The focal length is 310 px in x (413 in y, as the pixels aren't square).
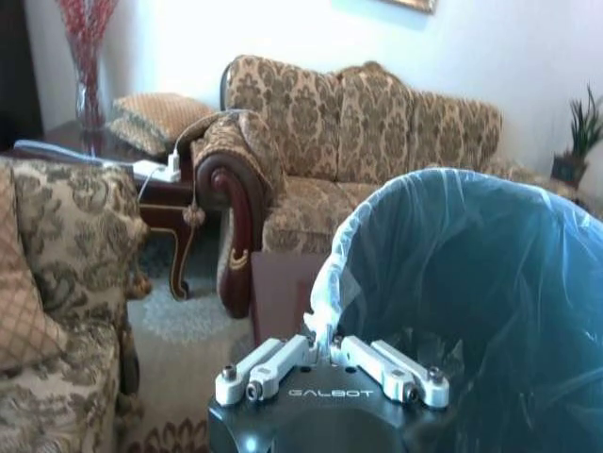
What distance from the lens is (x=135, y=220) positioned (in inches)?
36.57

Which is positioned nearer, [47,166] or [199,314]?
[47,166]

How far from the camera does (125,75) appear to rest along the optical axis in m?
1.981

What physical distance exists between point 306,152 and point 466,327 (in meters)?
1.783

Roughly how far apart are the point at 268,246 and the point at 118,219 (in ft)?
2.387

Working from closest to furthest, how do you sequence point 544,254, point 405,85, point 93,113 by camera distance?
point 544,254, point 93,113, point 405,85

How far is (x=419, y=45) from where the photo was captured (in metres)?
2.331

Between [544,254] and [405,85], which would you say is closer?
[544,254]

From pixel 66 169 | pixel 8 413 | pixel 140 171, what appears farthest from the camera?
pixel 140 171

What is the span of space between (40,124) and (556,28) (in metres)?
3.849

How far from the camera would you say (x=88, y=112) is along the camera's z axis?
1.809 m

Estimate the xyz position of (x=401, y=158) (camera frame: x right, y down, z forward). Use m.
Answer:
(0.681, -0.386, 2.176)

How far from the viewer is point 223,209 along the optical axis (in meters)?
1.492

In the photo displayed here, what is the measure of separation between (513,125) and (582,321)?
119.38 inches

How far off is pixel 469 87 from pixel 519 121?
0.593 metres

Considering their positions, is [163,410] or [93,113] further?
[93,113]

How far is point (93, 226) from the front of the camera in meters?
0.840

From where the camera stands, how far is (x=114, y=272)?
2.836 ft

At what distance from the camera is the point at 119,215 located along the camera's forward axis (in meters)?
0.876

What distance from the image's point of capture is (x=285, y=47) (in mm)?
2140

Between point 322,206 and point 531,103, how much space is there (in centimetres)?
226.1

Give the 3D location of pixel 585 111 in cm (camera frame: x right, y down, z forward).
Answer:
(253.7, -80.7, 276.8)

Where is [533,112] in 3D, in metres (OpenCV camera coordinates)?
(2.012, -0.779, 2.688)
